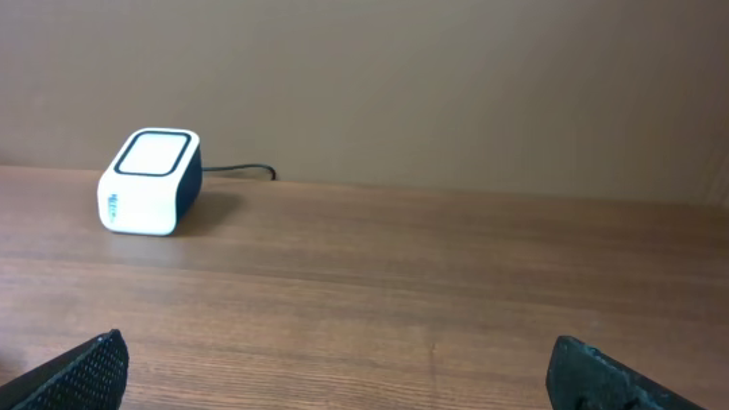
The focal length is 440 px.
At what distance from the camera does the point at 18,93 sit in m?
0.583

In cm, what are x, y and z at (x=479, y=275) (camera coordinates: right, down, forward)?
(11.8, 7.3, 45.9)

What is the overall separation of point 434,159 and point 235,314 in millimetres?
368

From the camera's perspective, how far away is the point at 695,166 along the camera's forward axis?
25.14 inches

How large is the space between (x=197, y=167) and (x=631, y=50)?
562mm

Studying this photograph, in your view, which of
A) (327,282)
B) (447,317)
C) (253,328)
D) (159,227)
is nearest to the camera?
(253,328)

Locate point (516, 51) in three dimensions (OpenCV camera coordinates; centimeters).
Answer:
(19.3, -19.6, 56.6)

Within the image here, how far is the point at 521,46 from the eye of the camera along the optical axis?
0.562 m

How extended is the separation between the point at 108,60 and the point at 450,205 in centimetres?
50.3

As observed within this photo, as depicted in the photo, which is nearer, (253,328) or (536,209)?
(253,328)

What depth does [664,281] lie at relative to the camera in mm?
477

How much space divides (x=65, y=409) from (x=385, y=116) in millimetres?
558

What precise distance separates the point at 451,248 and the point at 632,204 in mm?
328

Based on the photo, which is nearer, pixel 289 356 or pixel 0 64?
pixel 289 356

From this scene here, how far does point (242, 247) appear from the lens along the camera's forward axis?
47.2 cm

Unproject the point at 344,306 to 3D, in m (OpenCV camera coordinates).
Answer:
(-0.018, 0.092, 0.397)

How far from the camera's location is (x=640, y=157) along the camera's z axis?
0.632 metres

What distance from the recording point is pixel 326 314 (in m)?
0.385

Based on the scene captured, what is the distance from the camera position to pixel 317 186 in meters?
0.630

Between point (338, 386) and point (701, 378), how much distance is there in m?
0.283

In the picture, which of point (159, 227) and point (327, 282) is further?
point (159, 227)

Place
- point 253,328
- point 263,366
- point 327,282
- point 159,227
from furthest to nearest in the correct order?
1. point 159,227
2. point 327,282
3. point 253,328
4. point 263,366

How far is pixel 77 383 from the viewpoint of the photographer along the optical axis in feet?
0.245
